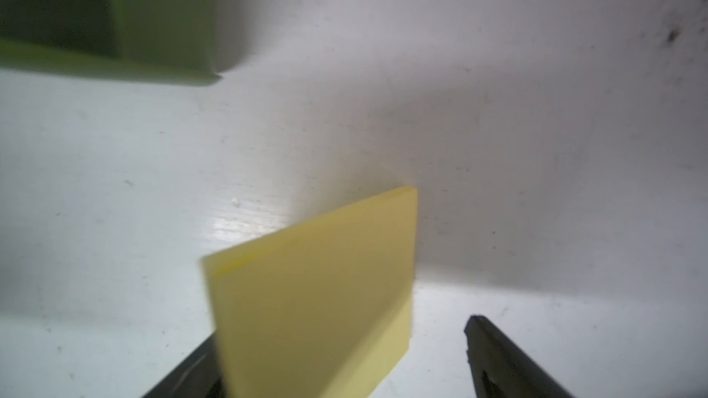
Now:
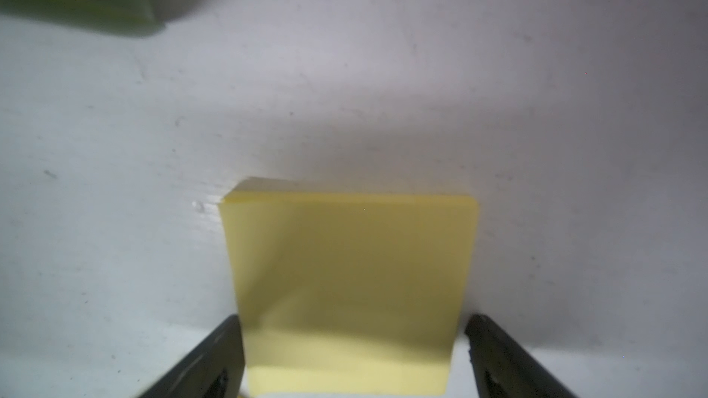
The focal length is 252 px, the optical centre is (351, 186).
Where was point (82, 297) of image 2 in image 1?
[143, 280]
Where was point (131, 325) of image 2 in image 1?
[179, 302]
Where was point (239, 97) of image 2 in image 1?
[267, 120]
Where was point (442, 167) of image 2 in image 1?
[416, 164]
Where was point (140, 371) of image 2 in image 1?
[183, 345]
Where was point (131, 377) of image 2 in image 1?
[176, 351]
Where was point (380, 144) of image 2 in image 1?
[369, 149]
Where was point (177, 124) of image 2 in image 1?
[223, 141]
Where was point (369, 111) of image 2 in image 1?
[359, 126]
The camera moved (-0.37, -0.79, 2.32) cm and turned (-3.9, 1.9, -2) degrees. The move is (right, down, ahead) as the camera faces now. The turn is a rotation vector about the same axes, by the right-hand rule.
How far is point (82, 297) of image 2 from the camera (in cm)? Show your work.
Same point in image 1: (143, 280)
Lens distortion: small
With the camera's turn undone = (143, 280) rotated by (3.9, -1.9, 2) degrees = (130, 256)
Parallax in x = 130 - 82 = 48 px
Pixels from centre = 130 - 351 = -221 px
Depth = (focal length * move right - pixels from centre * move ahead) / parallax = (252 * (-0.37) - (-221) * 2.32) / 48 = (-93.24 - (-512.72)) / 48 = 419.48 / 48 = 8.7 cm
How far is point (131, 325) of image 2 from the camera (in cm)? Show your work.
Same point in image 1: (179, 302)
Lens distortion: small, but non-square pixels can throw off triangulation
Estimated depth ≈ 8.9 cm
